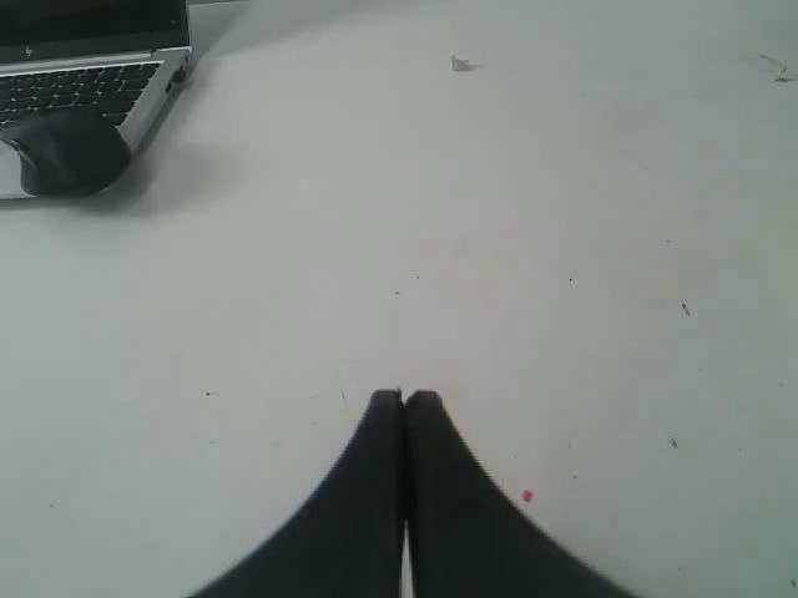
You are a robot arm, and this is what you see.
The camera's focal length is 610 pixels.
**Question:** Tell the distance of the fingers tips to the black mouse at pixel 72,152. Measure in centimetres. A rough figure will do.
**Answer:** 34

